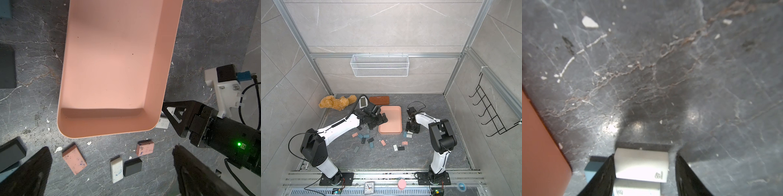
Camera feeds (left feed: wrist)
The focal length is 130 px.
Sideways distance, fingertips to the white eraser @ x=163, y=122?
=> right by 12.0 centimetres
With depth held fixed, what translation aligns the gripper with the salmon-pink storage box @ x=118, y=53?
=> right by 1.0 centimetres, up by 3.2 centimetres
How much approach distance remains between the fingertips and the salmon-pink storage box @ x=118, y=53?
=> 15.7 centimetres
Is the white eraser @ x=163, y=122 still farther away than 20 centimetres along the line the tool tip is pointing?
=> no
